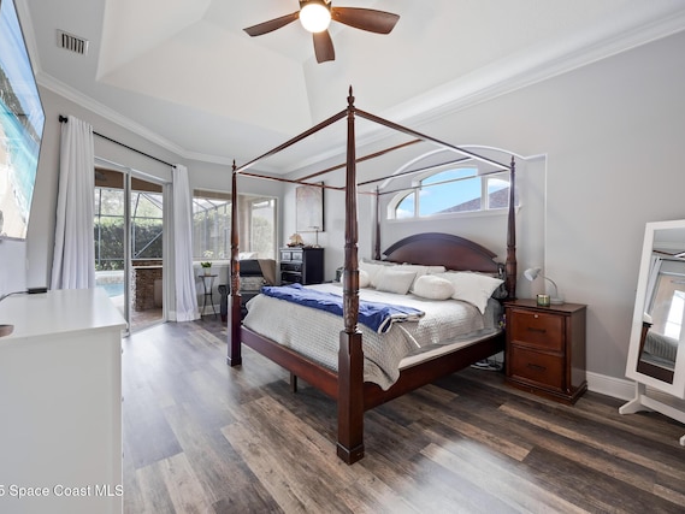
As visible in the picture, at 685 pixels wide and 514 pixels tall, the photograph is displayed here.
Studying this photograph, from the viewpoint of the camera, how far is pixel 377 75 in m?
3.57

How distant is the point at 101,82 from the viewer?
10.4ft

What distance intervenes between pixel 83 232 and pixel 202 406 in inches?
96.8

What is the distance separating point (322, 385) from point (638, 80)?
132 inches

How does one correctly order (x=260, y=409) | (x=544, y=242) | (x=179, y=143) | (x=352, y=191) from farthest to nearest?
1. (x=179, y=143)
2. (x=544, y=242)
3. (x=260, y=409)
4. (x=352, y=191)

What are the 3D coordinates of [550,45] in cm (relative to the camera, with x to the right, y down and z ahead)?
(178, -180, 266)

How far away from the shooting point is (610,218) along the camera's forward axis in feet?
8.51

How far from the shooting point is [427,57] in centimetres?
315

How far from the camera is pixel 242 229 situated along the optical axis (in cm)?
642

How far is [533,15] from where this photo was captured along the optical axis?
99.1 inches

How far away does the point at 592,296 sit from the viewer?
269 centimetres

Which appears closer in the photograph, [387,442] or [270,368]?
[387,442]

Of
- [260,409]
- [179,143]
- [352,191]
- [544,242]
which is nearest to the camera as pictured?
[352,191]

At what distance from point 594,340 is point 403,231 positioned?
232cm

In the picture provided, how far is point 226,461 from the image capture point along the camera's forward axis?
1796 millimetres

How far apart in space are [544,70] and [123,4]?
3.56 metres

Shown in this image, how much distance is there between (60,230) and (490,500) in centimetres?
424

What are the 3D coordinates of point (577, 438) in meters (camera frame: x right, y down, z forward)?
(1.50, 1.16, 1.99)

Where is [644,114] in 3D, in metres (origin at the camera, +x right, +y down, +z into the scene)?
(2.35, -1.10, 2.42)

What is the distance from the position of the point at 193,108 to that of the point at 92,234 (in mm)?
1836

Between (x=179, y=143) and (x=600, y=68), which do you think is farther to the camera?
(x=179, y=143)

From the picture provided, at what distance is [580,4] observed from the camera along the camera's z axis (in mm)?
2340

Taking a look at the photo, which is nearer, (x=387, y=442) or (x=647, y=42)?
(x=387, y=442)
